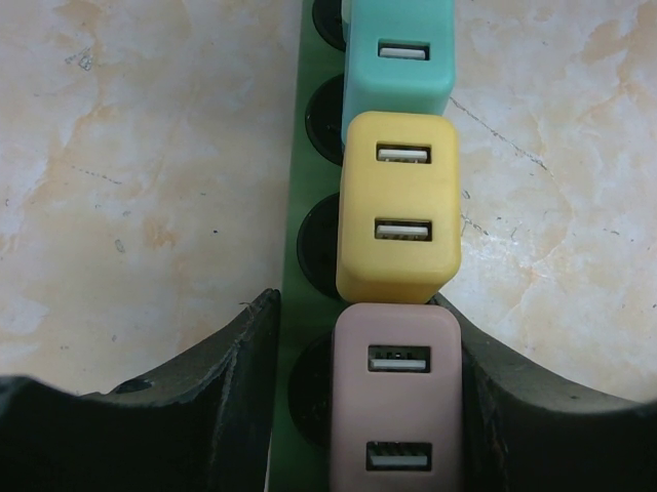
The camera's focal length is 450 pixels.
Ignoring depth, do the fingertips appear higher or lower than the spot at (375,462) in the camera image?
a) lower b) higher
b) higher
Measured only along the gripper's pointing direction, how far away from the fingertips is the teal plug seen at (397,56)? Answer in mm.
20 millimetres
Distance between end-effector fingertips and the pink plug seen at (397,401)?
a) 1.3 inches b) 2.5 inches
b) 2.5 inches
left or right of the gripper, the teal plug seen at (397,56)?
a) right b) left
a) right
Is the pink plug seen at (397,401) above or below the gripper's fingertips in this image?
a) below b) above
a) below
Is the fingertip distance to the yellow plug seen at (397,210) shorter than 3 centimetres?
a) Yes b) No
b) No
